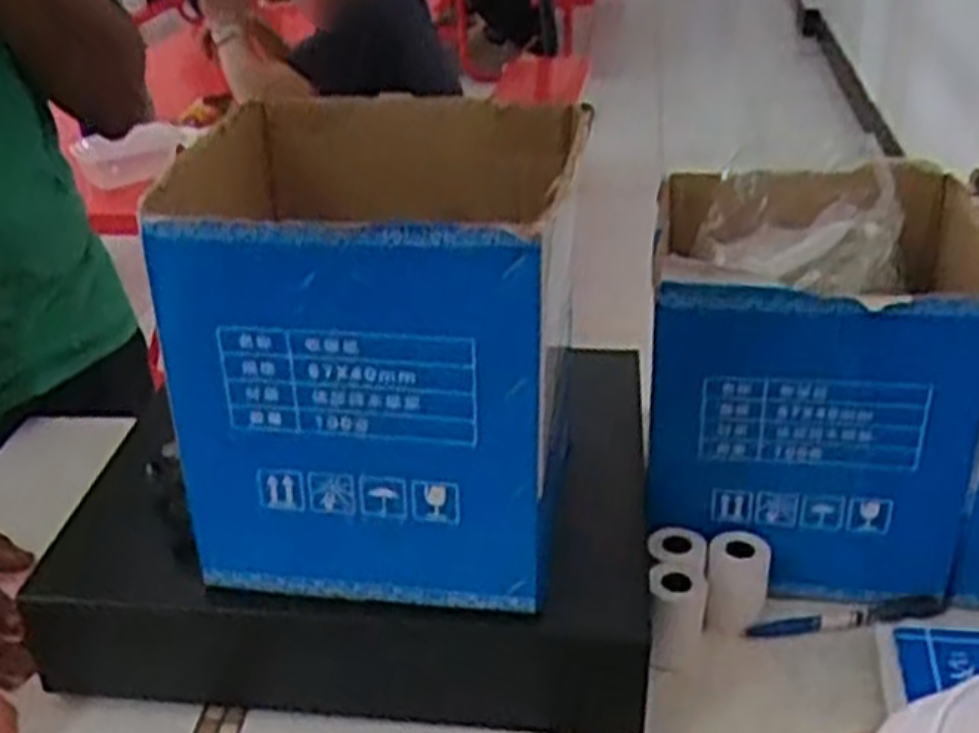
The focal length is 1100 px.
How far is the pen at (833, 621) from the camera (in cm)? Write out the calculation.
Edge pixels: (744, 632), (947, 603)
True size across the line of sight ≈ 12.9 cm
Apparent size = sqrt((947 - 744)^2 + (632 - 603)^2) = 205 px
Distance from the camera = focal length * true size / apparent size = 1100 * 12.9 / 205 = 69.2 cm
